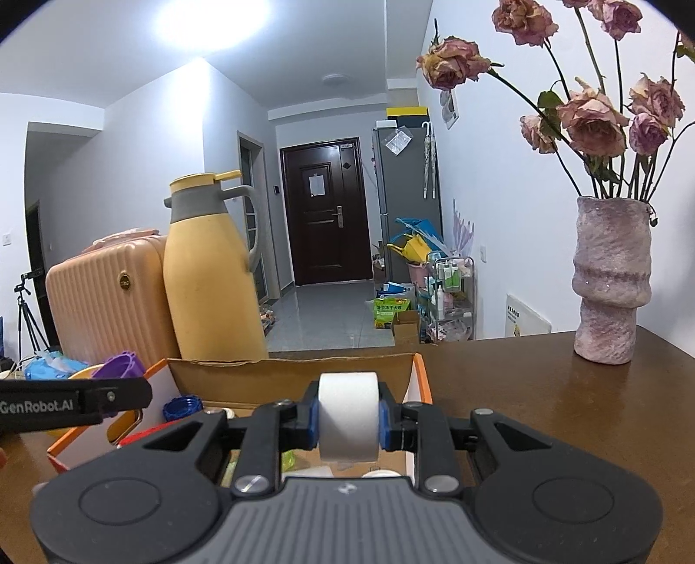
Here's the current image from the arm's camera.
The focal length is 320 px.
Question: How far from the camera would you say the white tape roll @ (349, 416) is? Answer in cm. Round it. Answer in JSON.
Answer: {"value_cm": 11}

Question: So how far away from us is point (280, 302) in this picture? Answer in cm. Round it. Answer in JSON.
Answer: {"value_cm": 409}

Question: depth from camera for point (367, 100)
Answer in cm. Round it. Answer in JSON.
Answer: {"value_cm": 376}

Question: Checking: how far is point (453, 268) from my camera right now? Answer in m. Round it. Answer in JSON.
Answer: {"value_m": 1.80}

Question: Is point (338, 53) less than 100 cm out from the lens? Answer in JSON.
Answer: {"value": false}

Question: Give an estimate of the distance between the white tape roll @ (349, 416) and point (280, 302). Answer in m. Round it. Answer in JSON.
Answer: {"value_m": 4.08}

